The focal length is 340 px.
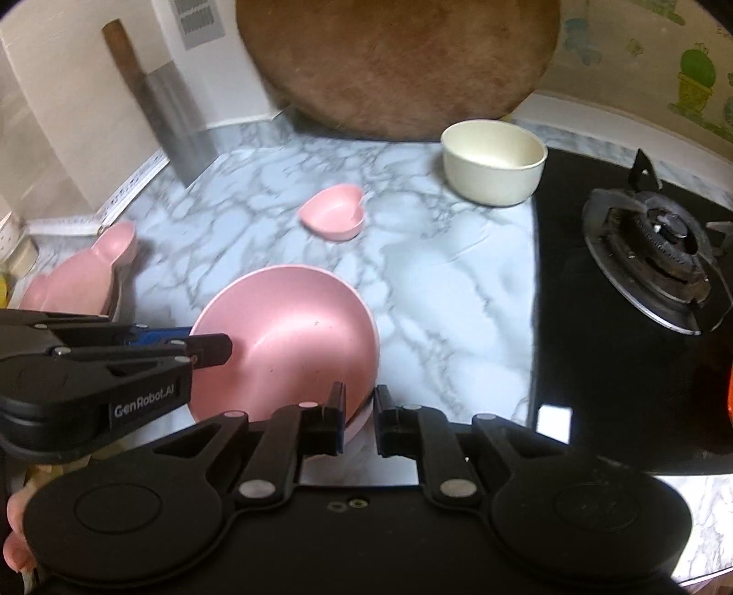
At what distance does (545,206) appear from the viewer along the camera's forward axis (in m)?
0.310

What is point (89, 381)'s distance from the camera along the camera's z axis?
0.244 ft

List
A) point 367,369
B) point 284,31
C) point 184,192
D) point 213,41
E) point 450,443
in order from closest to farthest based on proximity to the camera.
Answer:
point 450,443 < point 367,369 < point 284,31 < point 213,41 < point 184,192

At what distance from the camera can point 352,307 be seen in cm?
17.6

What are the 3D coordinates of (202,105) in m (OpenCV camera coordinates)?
(-0.249, -0.326, 0.428)

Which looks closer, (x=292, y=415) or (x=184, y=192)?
(x=292, y=415)

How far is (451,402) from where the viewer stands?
22.1 centimetres

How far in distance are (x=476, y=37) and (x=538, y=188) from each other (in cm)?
18.9

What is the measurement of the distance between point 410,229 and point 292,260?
117mm

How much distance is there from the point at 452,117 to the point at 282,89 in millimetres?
225

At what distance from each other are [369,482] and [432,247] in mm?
206

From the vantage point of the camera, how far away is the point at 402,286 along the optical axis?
0.282 metres

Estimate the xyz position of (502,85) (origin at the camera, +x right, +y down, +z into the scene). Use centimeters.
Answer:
(16.9, -26.6, 31.2)

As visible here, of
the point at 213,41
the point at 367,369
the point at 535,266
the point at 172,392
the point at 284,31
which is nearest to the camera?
the point at 172,392

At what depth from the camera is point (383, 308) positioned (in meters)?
0.273

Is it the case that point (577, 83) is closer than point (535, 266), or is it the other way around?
point (535, 266)

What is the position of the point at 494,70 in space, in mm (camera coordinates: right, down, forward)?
(155, -277, 298)

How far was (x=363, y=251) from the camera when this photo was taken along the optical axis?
1.026 ft

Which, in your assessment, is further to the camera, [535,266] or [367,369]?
[535,266]

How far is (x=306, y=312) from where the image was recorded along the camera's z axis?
196 mm

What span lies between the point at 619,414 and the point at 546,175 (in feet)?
0.947

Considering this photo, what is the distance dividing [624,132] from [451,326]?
467 millimetres

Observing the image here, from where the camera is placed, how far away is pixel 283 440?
0.077 meters
